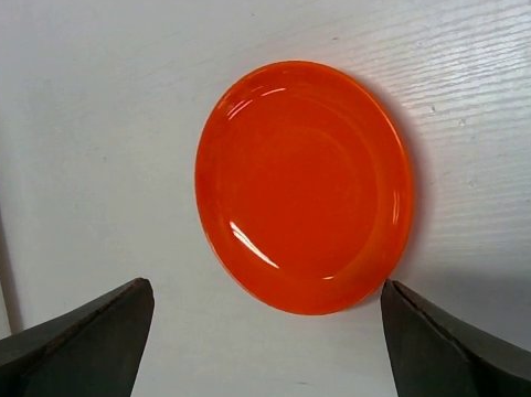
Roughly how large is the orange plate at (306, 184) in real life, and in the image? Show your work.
Real span ≈ 14.8 cm
Edge pixels: (304, 62), (304, 314)
Apparent span = 314 - 62 = 252 px
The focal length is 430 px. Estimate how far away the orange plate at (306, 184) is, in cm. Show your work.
Depth = focal length * real span / apparent span = 430 * 14.8 / 252 = 25.3 cm
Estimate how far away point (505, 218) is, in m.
0.212
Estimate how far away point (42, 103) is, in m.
0.407
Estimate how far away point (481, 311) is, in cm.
22.8
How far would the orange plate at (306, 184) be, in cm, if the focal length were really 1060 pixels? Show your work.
Depth = focal length * real span / apparent span = 1060 * 14.8 / 252 = 62.3 cm
